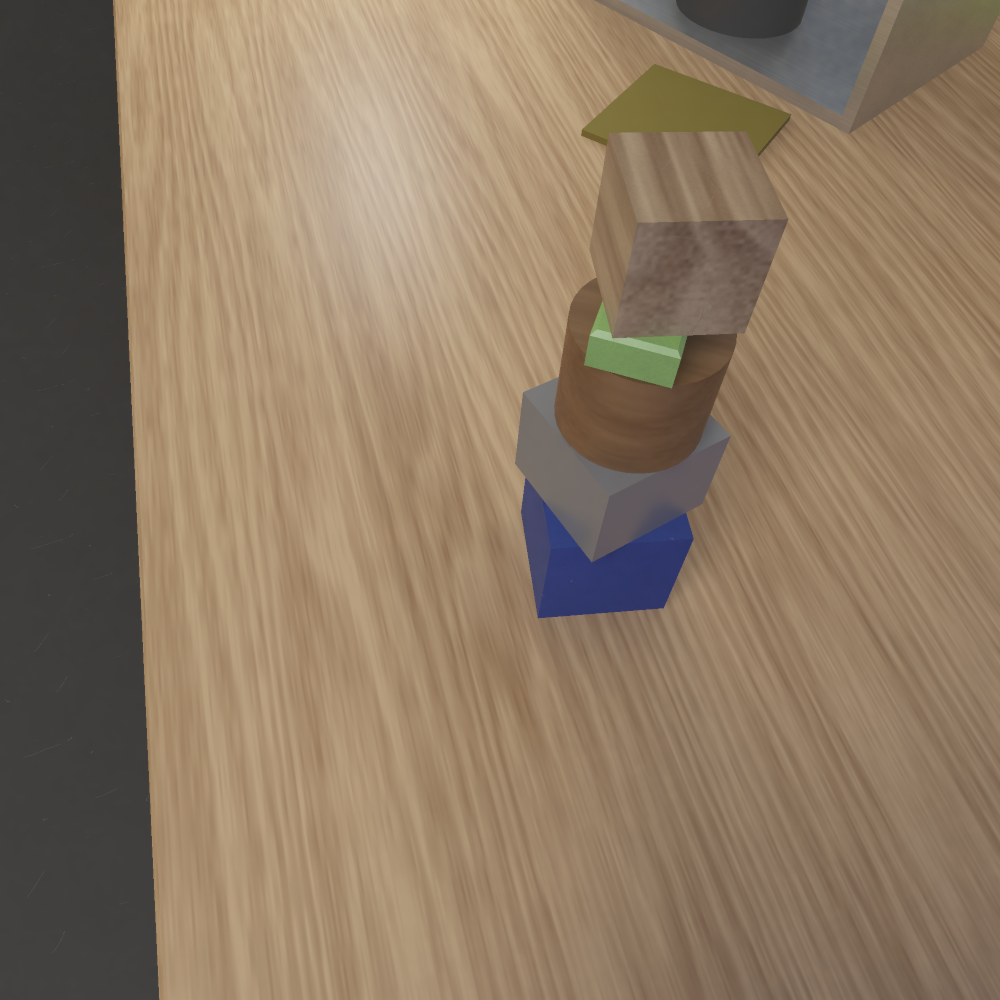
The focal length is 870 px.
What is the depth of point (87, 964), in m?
0.81
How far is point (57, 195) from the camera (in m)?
1.47
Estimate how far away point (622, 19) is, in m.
0.64
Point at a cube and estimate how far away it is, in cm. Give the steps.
Location: (683, 233)
Opposite edges: (687, 132), (689, 334)
Size in pixels = √((689 - 687)² + (334 - 132)²) = 202 px
Physical size ≈ 5.1 cm
Distance from the camera = focal length · physical size / size in pixels = 870 · 5.1 / 202 = 22.0 cm
